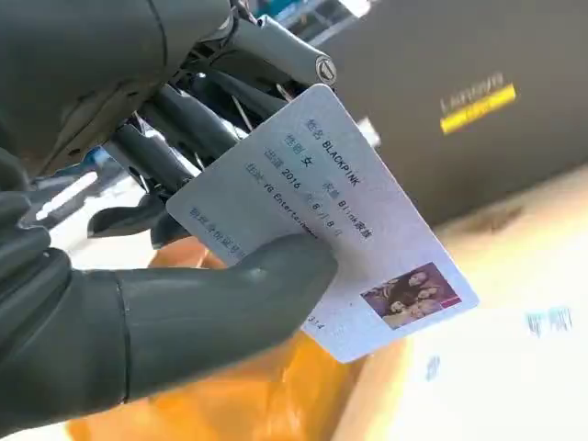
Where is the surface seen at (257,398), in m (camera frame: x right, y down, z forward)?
(-0.018, 0.091, 0.201)

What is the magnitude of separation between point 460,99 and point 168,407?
14.20 inches

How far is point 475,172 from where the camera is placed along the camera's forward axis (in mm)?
414

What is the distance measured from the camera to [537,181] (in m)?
0.412

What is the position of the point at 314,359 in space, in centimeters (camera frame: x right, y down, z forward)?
(1.2, 7.8, 21.9)

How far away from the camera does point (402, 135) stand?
1.325 feet

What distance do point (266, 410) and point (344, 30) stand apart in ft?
1.045

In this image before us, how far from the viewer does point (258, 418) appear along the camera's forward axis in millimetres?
203

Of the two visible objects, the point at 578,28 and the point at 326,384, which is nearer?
the point at 326,384

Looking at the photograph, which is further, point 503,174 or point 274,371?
point 503,174

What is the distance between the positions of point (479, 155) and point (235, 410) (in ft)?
1.128

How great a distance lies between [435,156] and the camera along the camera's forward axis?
41.1 cm

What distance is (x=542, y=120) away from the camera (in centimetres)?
37.7

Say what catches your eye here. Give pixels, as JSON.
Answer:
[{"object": "blurred sensor", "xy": [516, 386]}, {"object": "white ID card", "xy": [333, 211]}]

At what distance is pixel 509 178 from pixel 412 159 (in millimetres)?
108

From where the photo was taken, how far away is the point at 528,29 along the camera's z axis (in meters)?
0.337

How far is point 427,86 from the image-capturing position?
37.5 centimetres
